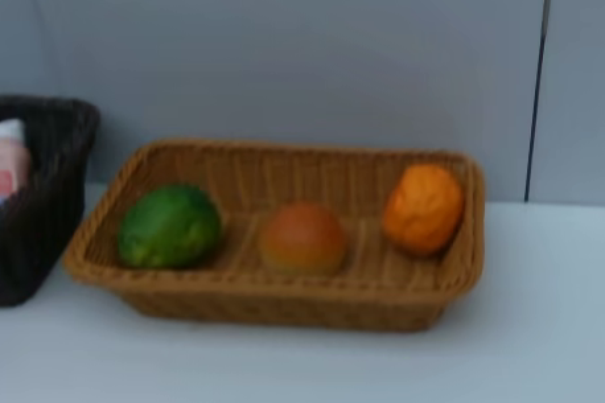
[INFO] the tan basket at pixel (386,290) length (mm): 302
[INFO] viewer distance to the tan basket at pixel (386,290) (mm): 545
